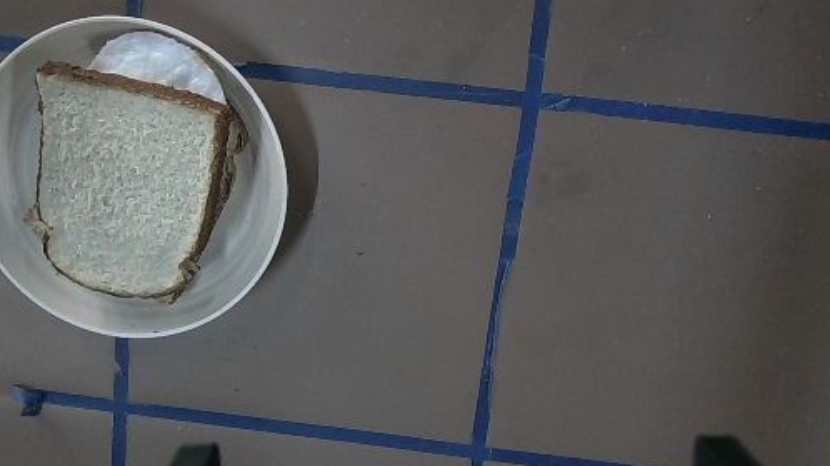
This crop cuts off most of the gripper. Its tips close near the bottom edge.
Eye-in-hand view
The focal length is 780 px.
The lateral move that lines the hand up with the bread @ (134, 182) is 16.9 cm left.
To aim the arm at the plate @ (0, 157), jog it 26.0 cm left and 3.4 cm up.
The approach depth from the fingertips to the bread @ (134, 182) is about 30.6 cm.
